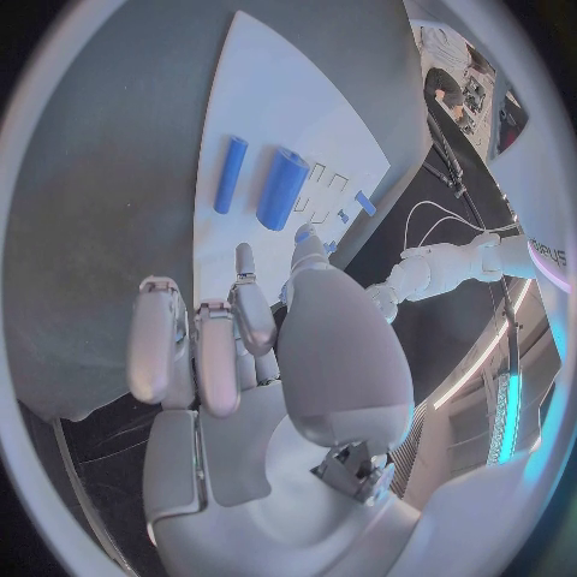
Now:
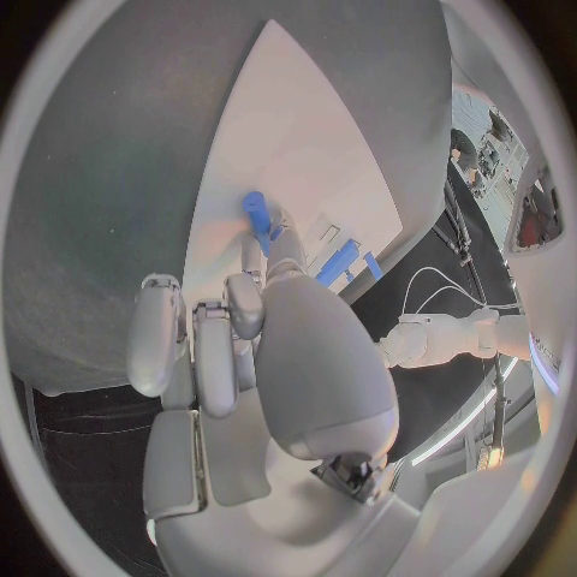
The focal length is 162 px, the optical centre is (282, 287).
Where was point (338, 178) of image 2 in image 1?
[313, 127]
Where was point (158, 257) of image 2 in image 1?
[171, 235]
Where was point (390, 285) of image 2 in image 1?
[389, 226]
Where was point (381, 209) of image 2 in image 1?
[362, 148]
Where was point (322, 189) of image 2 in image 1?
[301, 140]
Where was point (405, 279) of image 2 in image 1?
[403, 216]
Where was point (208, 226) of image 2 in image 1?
[211, 194]
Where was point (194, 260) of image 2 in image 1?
[202, 228]
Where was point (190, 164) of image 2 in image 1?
[189, 146]
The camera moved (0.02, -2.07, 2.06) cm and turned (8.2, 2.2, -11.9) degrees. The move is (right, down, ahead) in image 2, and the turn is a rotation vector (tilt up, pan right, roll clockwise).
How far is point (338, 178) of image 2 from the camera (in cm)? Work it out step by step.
Match in image 1: (313, 127)
Lens distortion: too large to triangulate
Depth by eye: about 12.1 cm
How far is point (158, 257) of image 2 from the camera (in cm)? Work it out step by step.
Match in image 1: (171, 235)
Lens distortion: too large to triangulate
Depth by eye: about 9.9 cm
